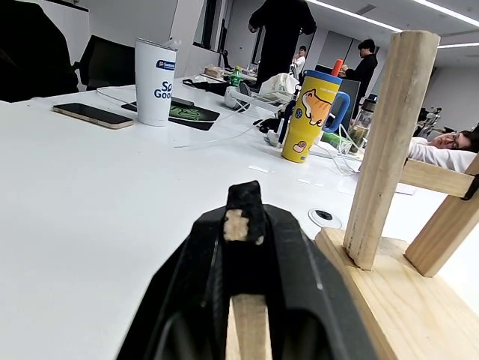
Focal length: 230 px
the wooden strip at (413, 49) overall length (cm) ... 21
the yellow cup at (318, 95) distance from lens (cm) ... 52
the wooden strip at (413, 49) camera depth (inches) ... 7
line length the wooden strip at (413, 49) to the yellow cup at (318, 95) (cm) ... 37
